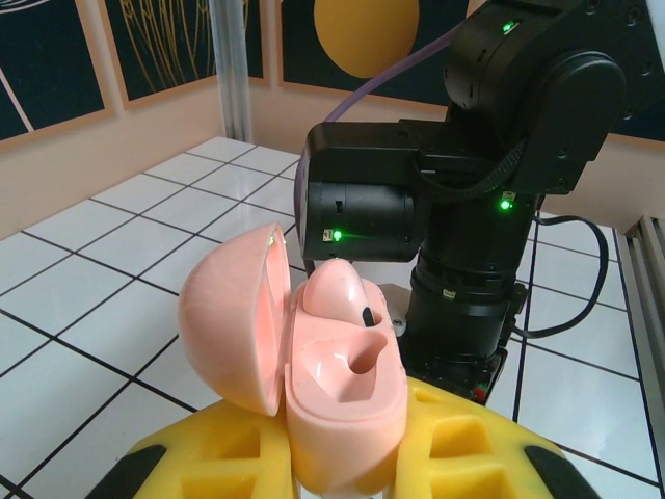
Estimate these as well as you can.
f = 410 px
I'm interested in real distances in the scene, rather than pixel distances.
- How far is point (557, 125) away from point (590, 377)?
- 301mm.
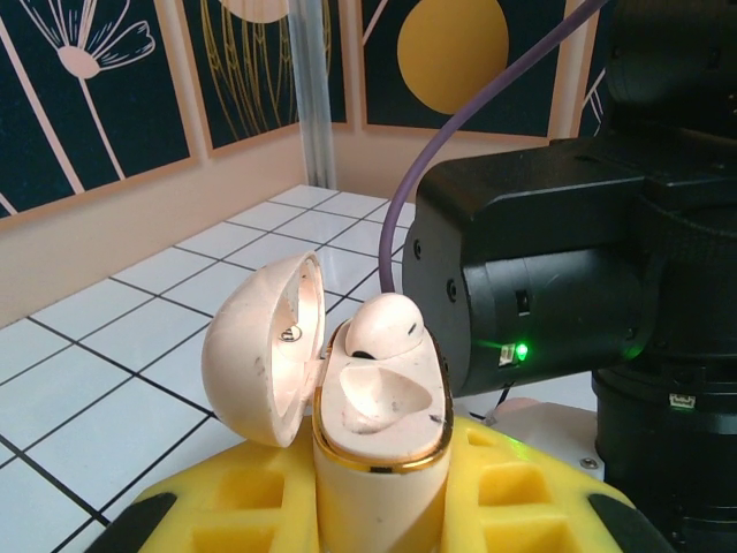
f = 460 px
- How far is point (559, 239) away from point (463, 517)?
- 80mm.
